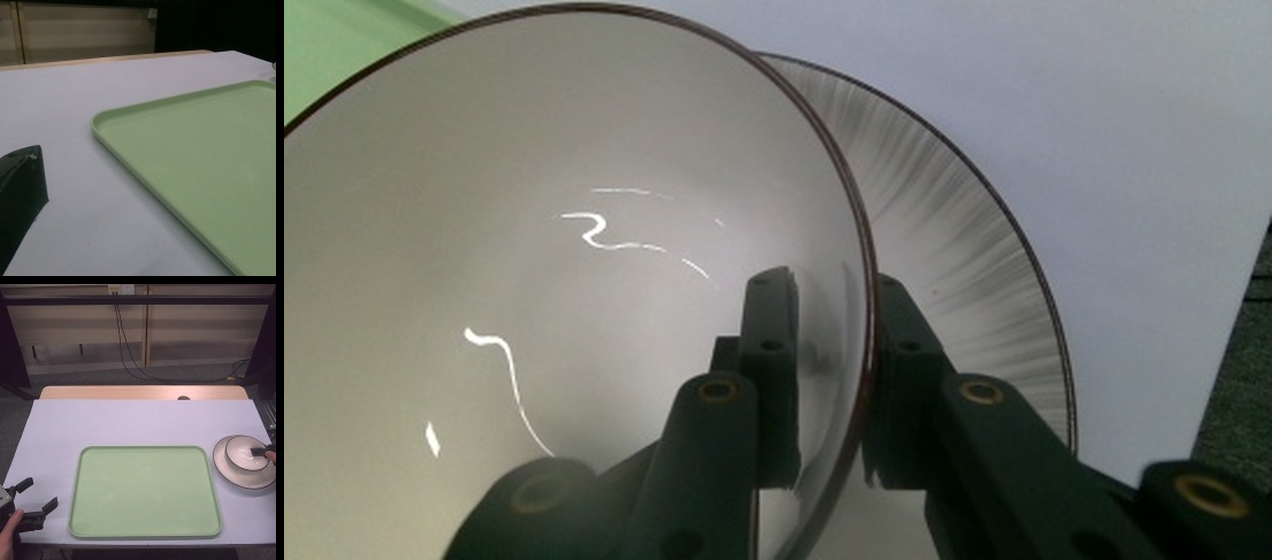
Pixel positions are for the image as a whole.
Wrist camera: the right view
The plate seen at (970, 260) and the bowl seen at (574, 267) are 0.102 m apart.
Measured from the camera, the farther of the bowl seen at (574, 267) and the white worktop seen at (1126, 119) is the white worktop.
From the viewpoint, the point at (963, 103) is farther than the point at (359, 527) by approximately 0.065 m.
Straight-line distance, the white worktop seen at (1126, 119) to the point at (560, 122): 0.163 m.
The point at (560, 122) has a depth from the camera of 0.099 m.
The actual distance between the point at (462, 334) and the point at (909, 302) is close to 0.103 m.
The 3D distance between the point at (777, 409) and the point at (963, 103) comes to 0.133 m.
